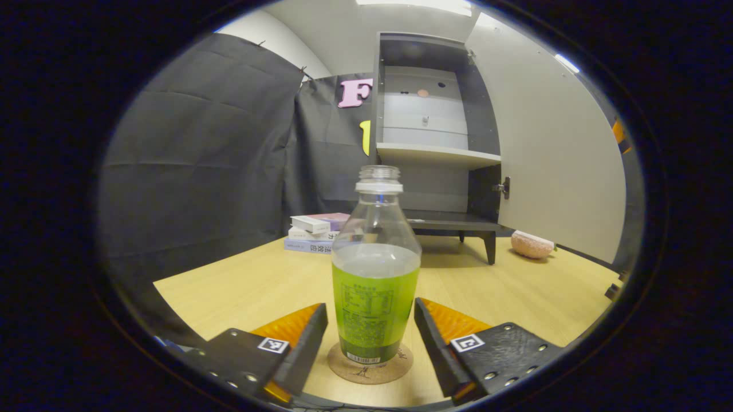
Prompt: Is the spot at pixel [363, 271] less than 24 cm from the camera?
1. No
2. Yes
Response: 2. Yes

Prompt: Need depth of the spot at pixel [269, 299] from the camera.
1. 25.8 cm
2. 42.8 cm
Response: 1. 25.8 cm

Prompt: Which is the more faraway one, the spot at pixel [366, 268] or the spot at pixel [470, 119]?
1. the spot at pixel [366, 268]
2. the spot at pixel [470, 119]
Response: 2. the spot at pixel [470, 119]

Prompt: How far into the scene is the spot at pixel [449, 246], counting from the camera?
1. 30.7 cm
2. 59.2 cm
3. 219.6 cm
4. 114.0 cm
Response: 2. 59.2 cm

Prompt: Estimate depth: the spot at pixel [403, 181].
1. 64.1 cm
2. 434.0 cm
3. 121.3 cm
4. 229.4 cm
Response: 1. 64.1 cm

